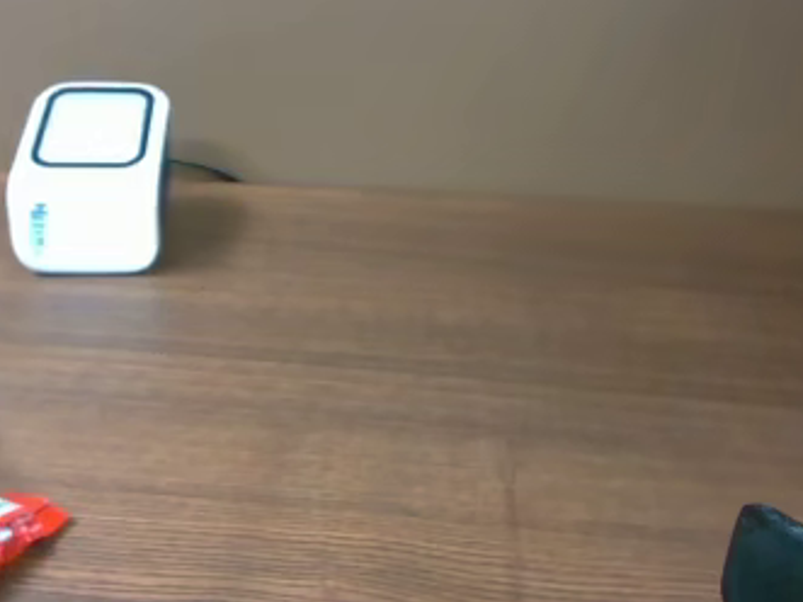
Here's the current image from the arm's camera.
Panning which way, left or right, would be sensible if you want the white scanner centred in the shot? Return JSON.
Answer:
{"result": "left"}
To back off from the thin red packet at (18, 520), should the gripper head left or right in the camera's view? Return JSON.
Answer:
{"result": "right"}
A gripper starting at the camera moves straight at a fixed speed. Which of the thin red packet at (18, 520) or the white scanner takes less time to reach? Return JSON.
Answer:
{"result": "the thin red packet"}
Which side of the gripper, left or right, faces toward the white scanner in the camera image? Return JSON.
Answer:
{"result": "left"}
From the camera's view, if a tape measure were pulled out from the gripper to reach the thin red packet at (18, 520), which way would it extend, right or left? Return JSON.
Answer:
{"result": "left"}
